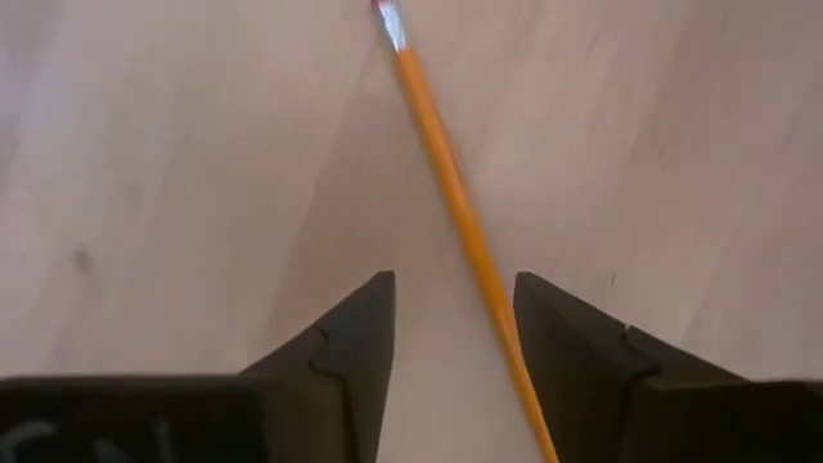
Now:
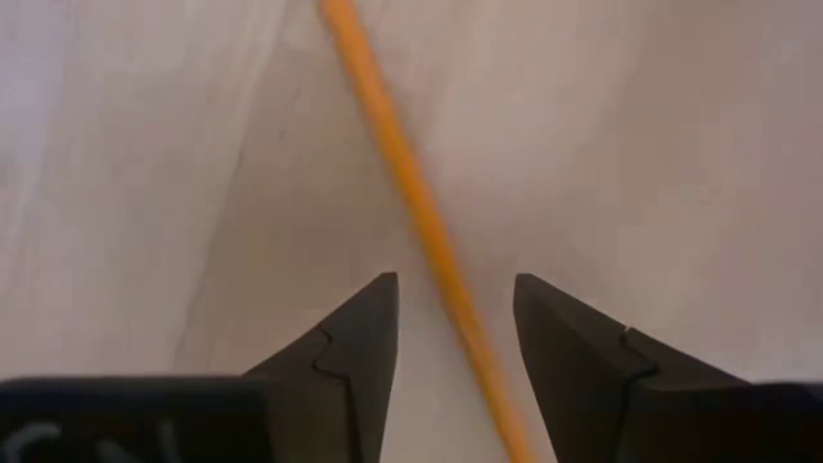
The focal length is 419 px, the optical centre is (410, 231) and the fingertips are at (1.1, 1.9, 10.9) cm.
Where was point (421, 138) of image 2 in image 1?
[471, 169]
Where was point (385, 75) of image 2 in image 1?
[444, 121]
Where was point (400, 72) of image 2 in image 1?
[457, 117]
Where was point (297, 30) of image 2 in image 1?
[373, 80]
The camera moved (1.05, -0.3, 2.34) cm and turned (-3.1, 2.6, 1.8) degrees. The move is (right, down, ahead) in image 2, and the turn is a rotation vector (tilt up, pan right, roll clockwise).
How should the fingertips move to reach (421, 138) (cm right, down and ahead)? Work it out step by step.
In image 1: (471, 169)
Lens distortion: small
Corrected for the turn = (471, 169) rotated by (3.1, -2.6, -1.8) degrees = (450, 144)
Disparity in x = 450 - 421 = 29 px
Pixels from centre = 450 - 410 = 40 px
Depth = (focal length · move right - pixels from centre · move ahead) / disparity = (419 · 1.05 - 40 · 2.34) / 29 = (439.95 - 93.6) / 29 = 346.35 / 29 = 11.9 cm
Right of the camera = (x - centre x) · depth / focal length = (421 - 410) · 11.9 / 419 = 0.3 cm
Down from the camera = (y - centre y) · depth / focal length = (138 - 231) · 11.9 / 419 = -2.6 cm
Offset = (right, down, depth) - fingertips = (0.3, -2.6, 11.9) - (1.1, 1.9, 10.9) = (-0.8, -4.5, 1.0) cm
Between the fingers? no
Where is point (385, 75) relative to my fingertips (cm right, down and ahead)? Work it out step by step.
In image 1: (444, 121)
Lens distortion: small
Corrected for the turn = (444, 121) rotated by (3.1, -2.6, -1.8) degrees = (421, 96)
Disparity in x = 421 - 385 = 36 px
Pixels from centre = 421 - 410 = 11 px
Depth = (focal length · move right - pixels from centre · move ahead) / disparity = (419 · 1.05 - 11 · 2.34) / 36 = (439.95 - 25.74) / 36 = 414.21 / 36 = 11.5 cm
Right of the camera = (x - centre x) · depth / focal length = (385 - 410) · 11.5 / 419 = -0.7 cm
Down from the camera = (y - centre y) · depth / focal length = (75 - 231) · 11.5 / 419 = -4.3 cm
Offset = (right, down, depth) - fingertips = (-0.7, -4.3, 11.5) - (1.1, 1.9, 10.9) = (-1.8, -6.2, 0.6) cm
Between the fingers? no
